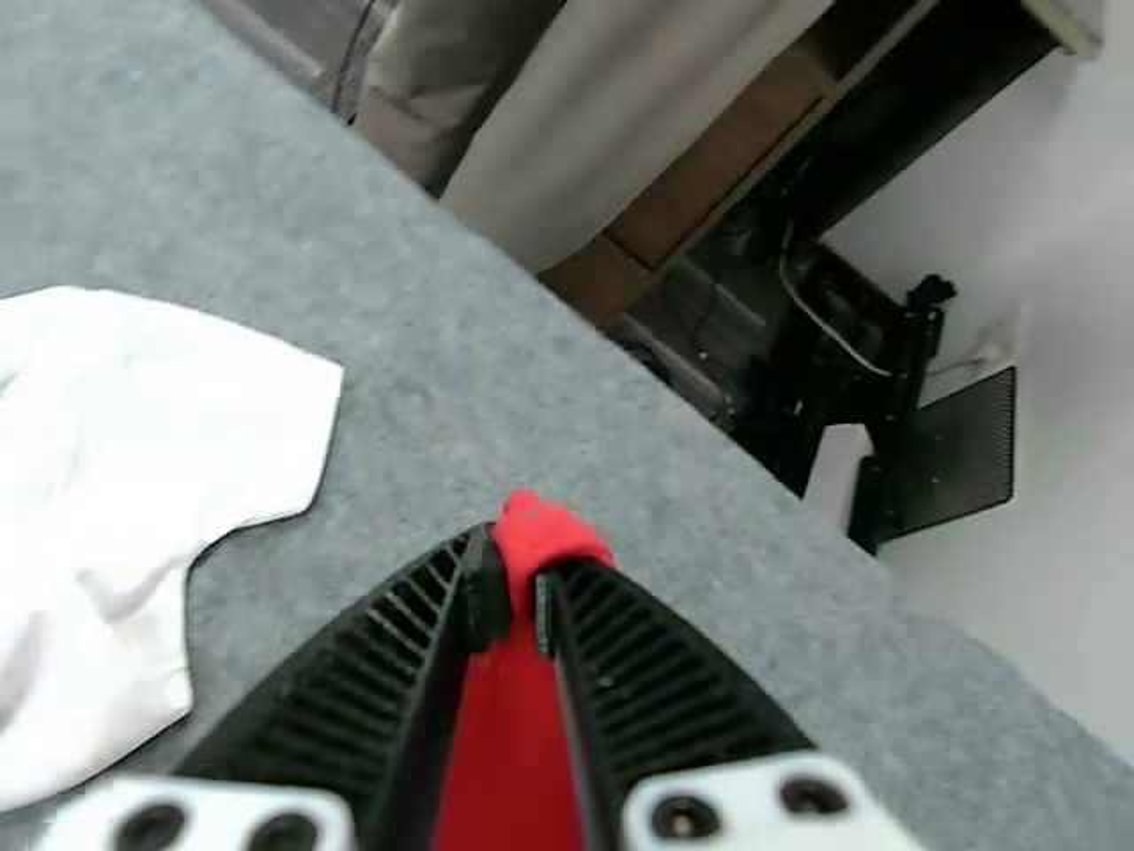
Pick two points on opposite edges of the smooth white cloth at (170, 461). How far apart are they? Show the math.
Physical span ≈ 19.1 cm
Edge pixels: (170, 305), (170, 722)
Span in pixels = 722 − 305 = 417 px
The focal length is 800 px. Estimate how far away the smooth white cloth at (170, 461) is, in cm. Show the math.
Depth = focal length × physical span / span in pixels = 800 × 19.1 / 417 = 36.6 cm
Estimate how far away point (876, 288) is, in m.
1.570
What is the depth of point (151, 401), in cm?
36.6
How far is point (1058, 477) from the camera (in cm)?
100.0
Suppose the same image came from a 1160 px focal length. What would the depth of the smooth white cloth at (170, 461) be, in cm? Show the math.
Depth = focal length × physical span / span in pixels = 1160 × 19.1 / 417 = 53.1 cm
